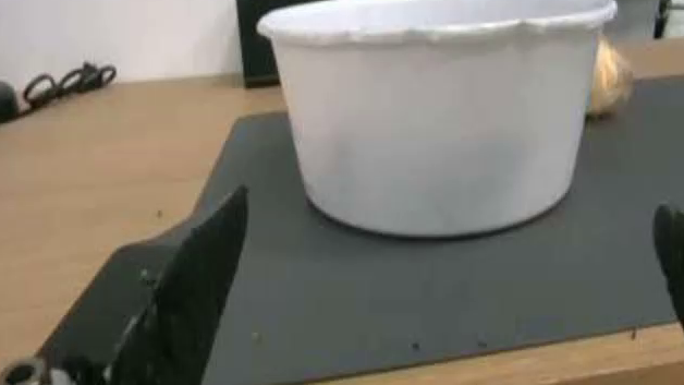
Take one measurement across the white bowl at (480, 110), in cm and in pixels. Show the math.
Physical size ≈ 17.5 cm
Edges: (291, 123), (586, 103)
Size in pixels = √((586 − 291)² + (123 − 103)²) = 296 px
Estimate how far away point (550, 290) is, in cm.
25.9
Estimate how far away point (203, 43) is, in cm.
78.4
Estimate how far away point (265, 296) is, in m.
0.27
